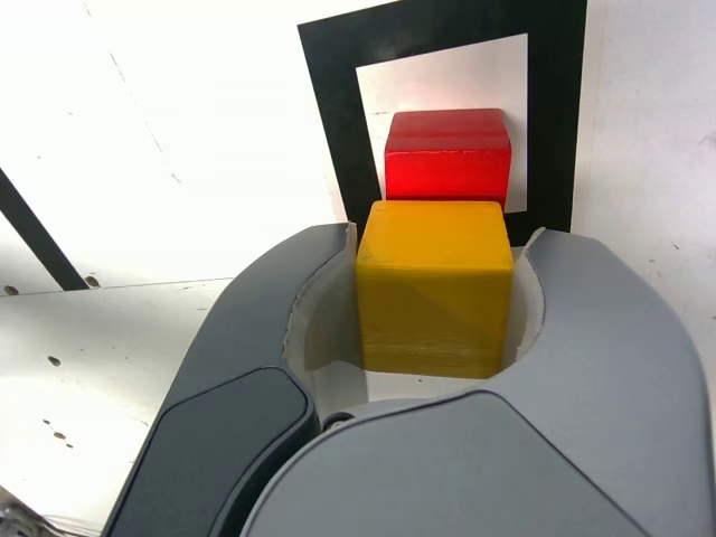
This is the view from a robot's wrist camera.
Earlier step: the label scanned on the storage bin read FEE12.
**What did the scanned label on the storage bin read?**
FEE12

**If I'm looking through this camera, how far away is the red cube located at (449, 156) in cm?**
14cm

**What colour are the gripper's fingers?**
Dark grey

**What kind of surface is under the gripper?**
A white, marked flat surface

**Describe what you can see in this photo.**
A grey gripper reaches in from the bottom of the view, with a yellow block between its two fingers. A red block sits just beyond it, partly inside a black square outline. The white surface around them has a few dark marks and another black strip at the left.

